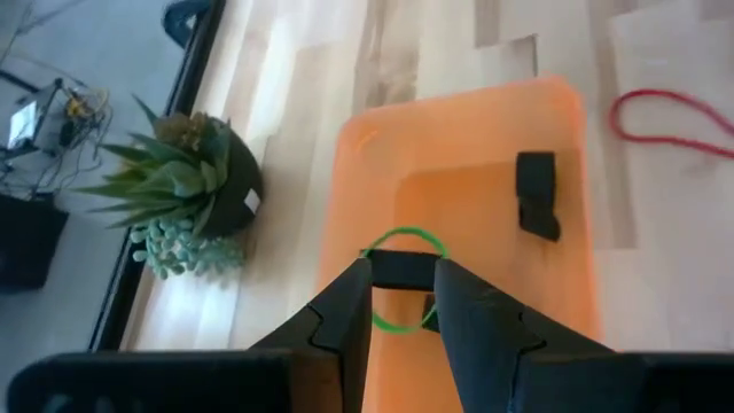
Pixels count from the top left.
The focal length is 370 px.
**Question:** During a right-to-left gripper sweep in the camera's view, is the potted plant reached before or after the gripper's present spot?
**Answer:** after

**Question:** In the camera image, with column numbers increasing leftward, does the potted plant have a larger or smaller column number than the gripper?
**Answer:** larger

